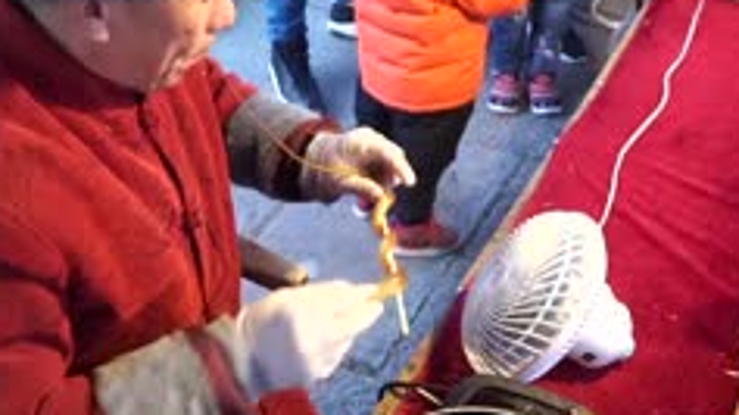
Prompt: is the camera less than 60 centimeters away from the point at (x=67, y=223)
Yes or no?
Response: no

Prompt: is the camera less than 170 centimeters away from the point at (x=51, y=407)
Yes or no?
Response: yes

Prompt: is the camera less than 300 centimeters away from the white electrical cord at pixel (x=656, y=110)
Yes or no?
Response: yes

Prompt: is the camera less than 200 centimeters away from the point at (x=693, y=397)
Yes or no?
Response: yes

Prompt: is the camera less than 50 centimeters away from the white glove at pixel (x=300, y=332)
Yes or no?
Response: no

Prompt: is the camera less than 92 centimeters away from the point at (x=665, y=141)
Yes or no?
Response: no

